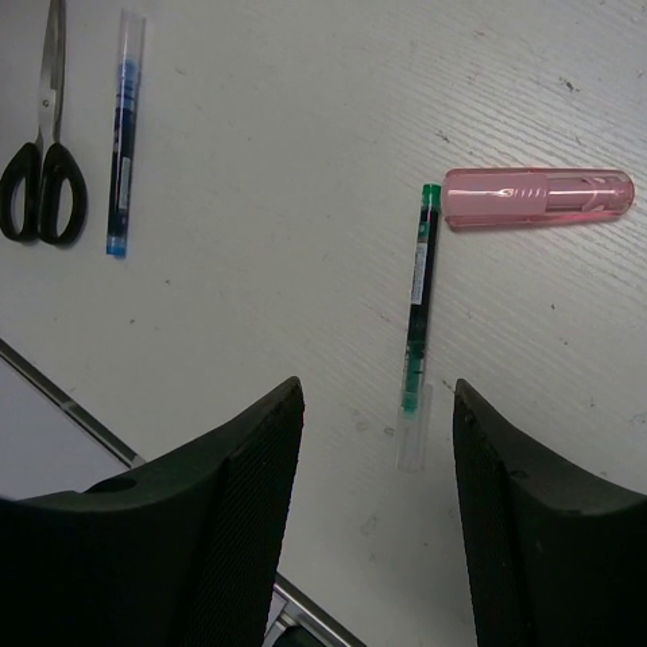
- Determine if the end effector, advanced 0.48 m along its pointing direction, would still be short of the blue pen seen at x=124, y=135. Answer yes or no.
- no
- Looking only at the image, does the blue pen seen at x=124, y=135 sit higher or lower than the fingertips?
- The blue pen seen at x=124, y=135 is higher in the image.
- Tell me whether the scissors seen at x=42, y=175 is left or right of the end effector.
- Left, I think.
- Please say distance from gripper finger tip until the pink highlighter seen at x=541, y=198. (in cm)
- Estimated at 13.6 cm.
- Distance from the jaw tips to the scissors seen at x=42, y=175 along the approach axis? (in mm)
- Looks like 197 mm.
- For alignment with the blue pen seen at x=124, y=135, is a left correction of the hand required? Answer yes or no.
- yes
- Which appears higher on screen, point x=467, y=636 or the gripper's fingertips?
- In the photo, the gripper's fingertips appear higher than point x=467, y=636.
